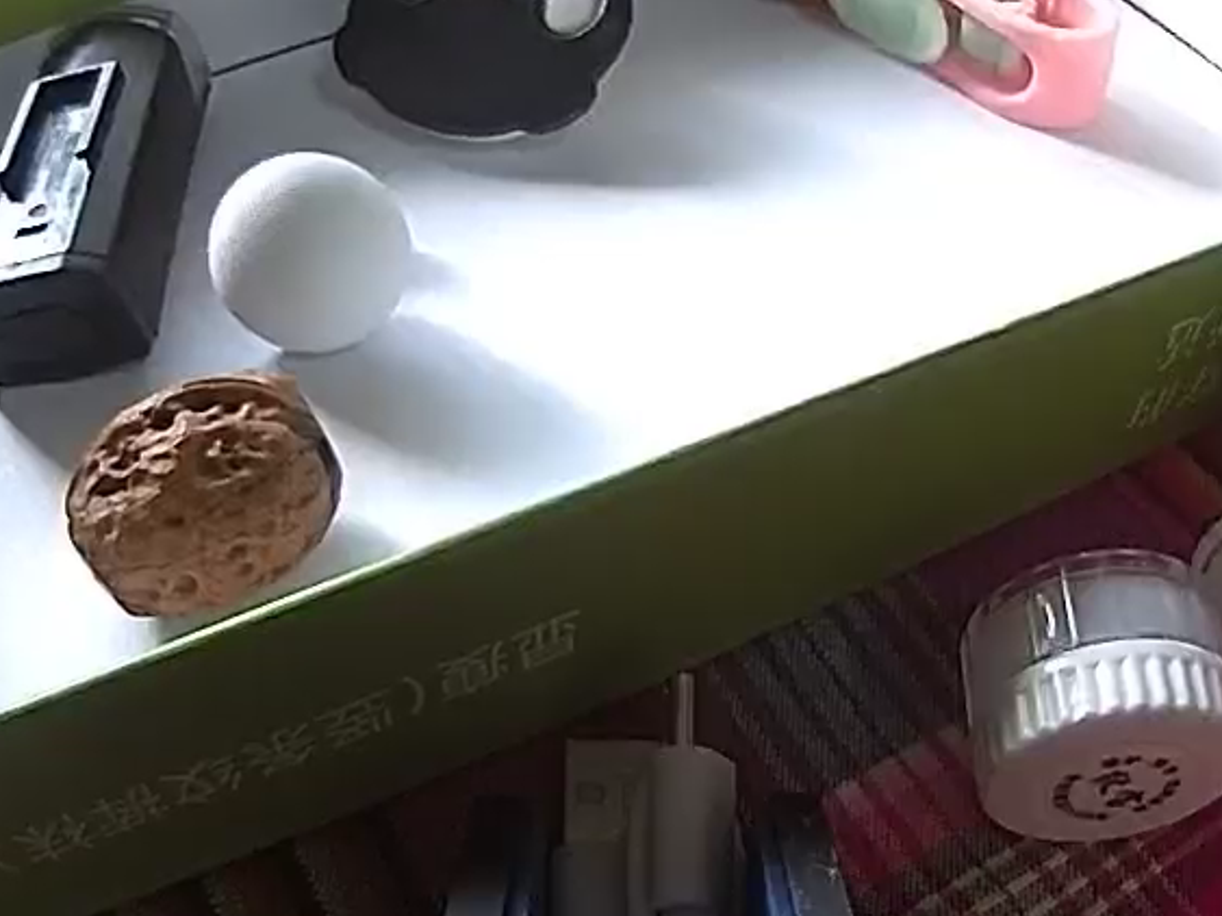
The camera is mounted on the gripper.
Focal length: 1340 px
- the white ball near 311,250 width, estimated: 3 centimeters
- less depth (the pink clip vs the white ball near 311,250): the white ball
